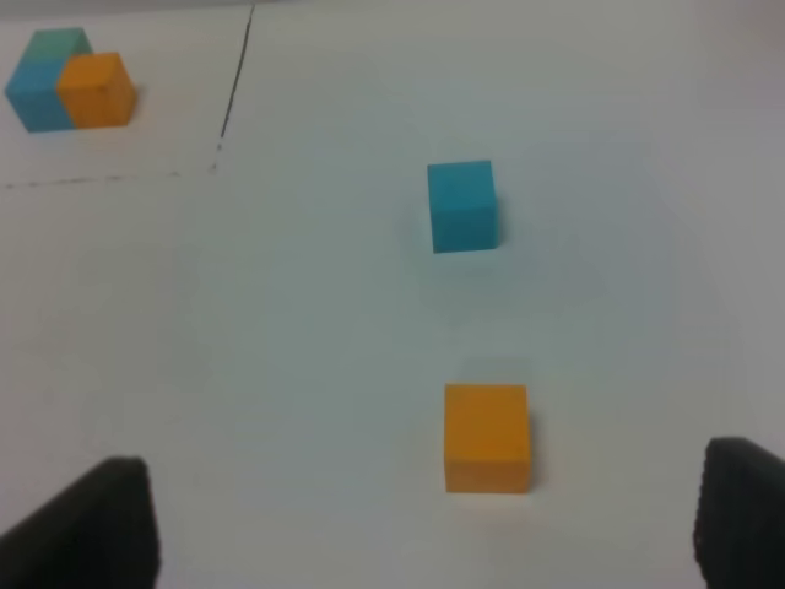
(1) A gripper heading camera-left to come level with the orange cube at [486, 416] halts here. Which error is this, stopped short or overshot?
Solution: Overshot.
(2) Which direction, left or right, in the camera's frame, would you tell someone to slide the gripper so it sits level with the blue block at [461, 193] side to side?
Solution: Right.
